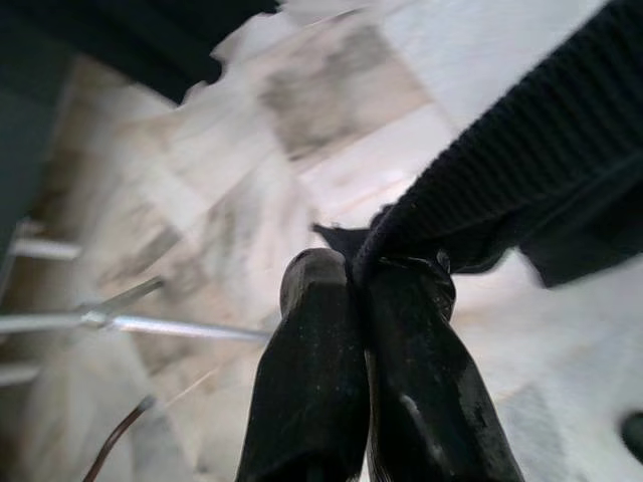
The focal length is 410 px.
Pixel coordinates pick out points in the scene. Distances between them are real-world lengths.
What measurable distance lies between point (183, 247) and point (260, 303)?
0.28 m

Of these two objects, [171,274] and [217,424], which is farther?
[171,274]

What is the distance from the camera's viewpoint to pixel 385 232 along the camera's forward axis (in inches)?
3.05

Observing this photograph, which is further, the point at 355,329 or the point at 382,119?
the point at 382,119

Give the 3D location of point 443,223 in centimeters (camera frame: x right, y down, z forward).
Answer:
(2.2, -0.3, 7.5)

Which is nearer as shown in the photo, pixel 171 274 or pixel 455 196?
pixel 455 196

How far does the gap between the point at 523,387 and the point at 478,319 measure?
0.379 feet

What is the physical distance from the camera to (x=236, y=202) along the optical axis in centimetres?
93.1

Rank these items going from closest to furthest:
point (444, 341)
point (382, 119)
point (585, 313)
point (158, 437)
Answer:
point (444, 341) → point (585, 313) → point (382, 119) → point (158, 437)

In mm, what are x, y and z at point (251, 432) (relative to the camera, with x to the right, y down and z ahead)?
(-10, 27, 58)

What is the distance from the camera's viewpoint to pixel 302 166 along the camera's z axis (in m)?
0.86

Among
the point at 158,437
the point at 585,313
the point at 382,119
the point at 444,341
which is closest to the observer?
the point at 444,341

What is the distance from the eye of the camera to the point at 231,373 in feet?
2.83

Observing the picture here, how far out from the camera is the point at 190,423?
0.90 meters

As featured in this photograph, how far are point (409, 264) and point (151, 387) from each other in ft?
3.45

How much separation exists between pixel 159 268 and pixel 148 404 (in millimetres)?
327

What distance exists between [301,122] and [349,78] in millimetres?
134

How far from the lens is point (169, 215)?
1.04 m

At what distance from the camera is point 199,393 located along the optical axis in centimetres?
89.7

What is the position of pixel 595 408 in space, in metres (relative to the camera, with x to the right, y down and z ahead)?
(0.379, 0.232, 0.561)

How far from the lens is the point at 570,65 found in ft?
0.22

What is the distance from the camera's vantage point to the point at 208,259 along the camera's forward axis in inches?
37.35

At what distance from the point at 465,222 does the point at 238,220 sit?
2.881 feet
